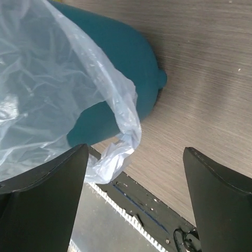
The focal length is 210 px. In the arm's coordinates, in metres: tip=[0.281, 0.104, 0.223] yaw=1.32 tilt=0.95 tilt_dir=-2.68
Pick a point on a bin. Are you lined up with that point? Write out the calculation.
Bin: at (122, 52)
Going straight down, the gripper lands at: (232, 116)
Gap right in the picture ≈ -0.114 m
Gap up in the picture ≈ 0.086 m
Picture right, in the arm's axes = (cos(yaw), sin(yaw)) = (cos(1.32), sin(1.32)) = (0.248, 0.969)
Picture up, in the arm's axes = (-sin(yaw), cos(yaw)) = (-0.969, 0.248)
Move = gap right × picture right + gap up × picture up = -0.114 × (0.248, 0.969) + 0.086 × (-0.969, 0.248) = (-0.112, -0.089) m
Target = tip + move = (0.281, 0.104) + (-0.112, -0.089) = (0.169, 0.015) m
Distance to move = √((-0.112)² + (-0.089)²) = 0.143 m
Lined up (within 0.02 m)? 0.143 ≥ 0.02, so no
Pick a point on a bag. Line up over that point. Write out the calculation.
Bag: at (37, 78)
Going straight down, the gripper lands at: (232, 116)
Gap right in the picture ≈ -0.091 m
Gap up in the picture ≈ 0.051 m
Picture right, in the arm's axes = (cos(yaw), sin(yaw)) = (cos(1.32), sin(1.32)) = (0.248, 0.969)
Picture up, in the arm's axes = (-sin(yaw), cos(yaw)) = (-0.969, 0.248)
Move = gap right × picture right + gap up × picture up = -0.091 × (0.248, 0.969) + 0.051 × (-0.969, 0.248) = (-0.072, -0.076) m
Target = tip + move = (0.281, 0.104) + (-0.072, -0.076) = (0.209, 0.028) m
Distance to move = √((-0.072)² + (-0.076)²) = 0.105 m
Lined up before the move (within 0.02 m)? 0.105 ≥ 0.02, so no
